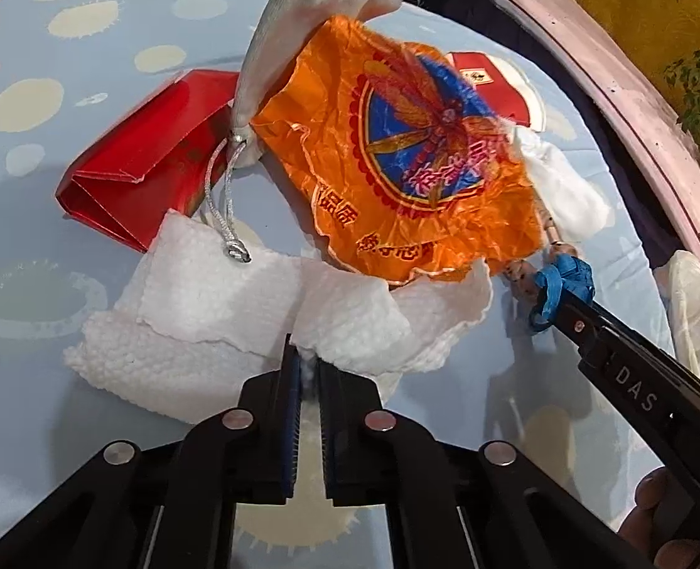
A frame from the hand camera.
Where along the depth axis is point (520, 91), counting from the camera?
25.8 cm or so.
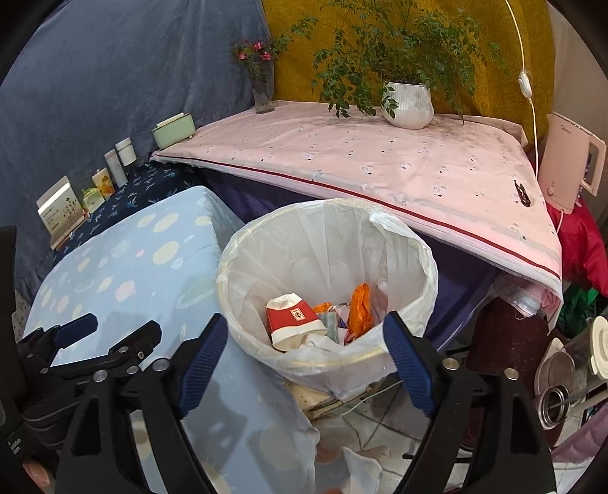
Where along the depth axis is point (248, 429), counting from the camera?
15.5 cm or so.
